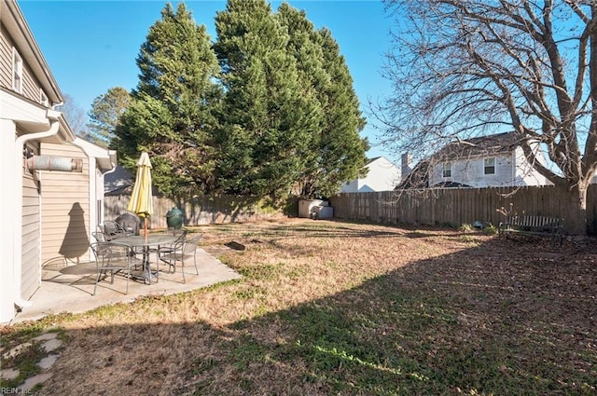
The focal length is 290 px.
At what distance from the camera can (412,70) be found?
8.18m

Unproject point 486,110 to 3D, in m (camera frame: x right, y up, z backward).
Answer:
(5.25, 2.45, -7.99)

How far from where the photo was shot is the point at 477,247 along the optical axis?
8.12 meters

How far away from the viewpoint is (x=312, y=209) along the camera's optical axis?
60.0 ft

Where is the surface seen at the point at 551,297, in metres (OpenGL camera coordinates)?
(3.81, -1.50, -4.31)

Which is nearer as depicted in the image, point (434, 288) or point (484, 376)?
point (484, 376)

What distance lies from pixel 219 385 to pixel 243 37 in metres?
16.5

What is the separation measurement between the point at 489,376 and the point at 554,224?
852cm

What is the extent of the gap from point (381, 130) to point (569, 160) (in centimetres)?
484

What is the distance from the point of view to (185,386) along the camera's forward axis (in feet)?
7.80

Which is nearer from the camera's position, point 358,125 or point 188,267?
point 188,267

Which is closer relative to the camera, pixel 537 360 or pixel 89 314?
pixel 537 360

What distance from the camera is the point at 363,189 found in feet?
80.9

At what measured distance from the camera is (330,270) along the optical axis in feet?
19.4

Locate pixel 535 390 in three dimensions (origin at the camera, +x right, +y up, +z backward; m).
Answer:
(1.92, -1.56, -2.32)

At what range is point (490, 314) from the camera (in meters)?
3.76

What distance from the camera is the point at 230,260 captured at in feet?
21.9

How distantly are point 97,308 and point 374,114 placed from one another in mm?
7853

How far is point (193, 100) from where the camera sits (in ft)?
47.2

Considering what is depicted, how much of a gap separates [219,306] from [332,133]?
14.7m

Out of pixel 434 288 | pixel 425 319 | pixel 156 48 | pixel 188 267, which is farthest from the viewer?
pixel 156 48

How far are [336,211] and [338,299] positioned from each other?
1438cm

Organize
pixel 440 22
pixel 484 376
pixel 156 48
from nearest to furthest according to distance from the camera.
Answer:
pixel 484 376, pixel 440 22, pixel 156 48
